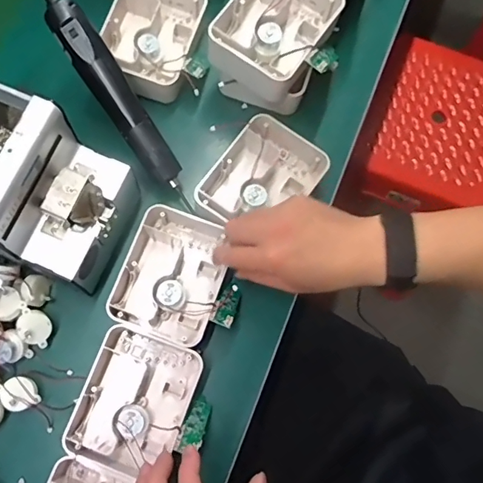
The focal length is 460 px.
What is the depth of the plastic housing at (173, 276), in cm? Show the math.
Edge pixels: (196, 217), (150, 334)
Real size ≈ 13.1 cm
Size in the image = √((196 - 150)² + (334 - 217)²) = 126 px
Depth = focal length × real size / size in the image = 460 × 13.1 / 126 = 47.8 cm
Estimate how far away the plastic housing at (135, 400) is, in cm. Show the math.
Edge pixels: (158, 337), (109, 465)
Real size ≈ 13.2 cm
Size in the image = √((158 - 109)² + (465 - 337)²) = 137 px
Depth = focal length × real size / size in the image = 460 × 13.2 / 137 = 44.3 cm
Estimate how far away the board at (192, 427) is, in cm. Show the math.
Edge pixels: (202, 395), (181, 453)
Real size ≈ 5.8 cm
Size in the image = √((202 - 181)² + (453 - 395)²) = 62 px
Depth = focal length × real size / size in the image = 460 × 5.8 / 62 = 43.0 cm
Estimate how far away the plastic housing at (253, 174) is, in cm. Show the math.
Edge pixels: (295, 132), (223, 222)
Real size ≈ 12.5 cm
Size in the image = √((295 - 223)² + (222 - 132)²) = 115 px
Depth = focal length × real size / size in the image = 460 × 12.5 / 115 = 50.0 cm
